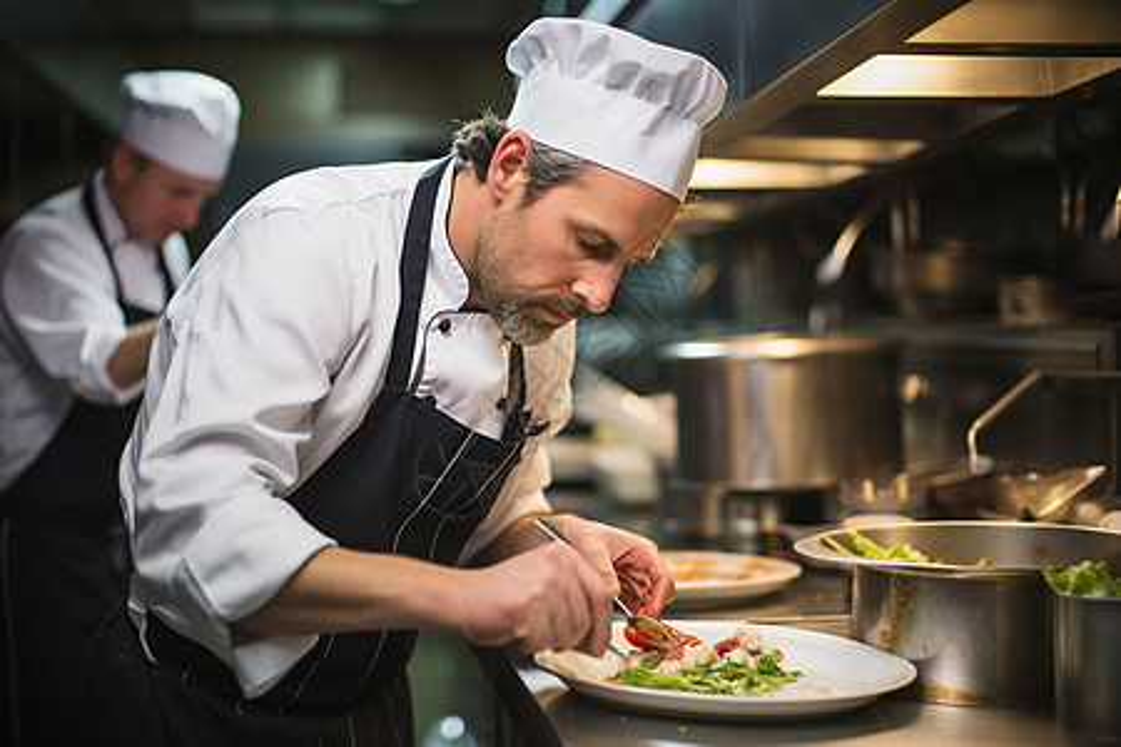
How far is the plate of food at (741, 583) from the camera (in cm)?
195.8
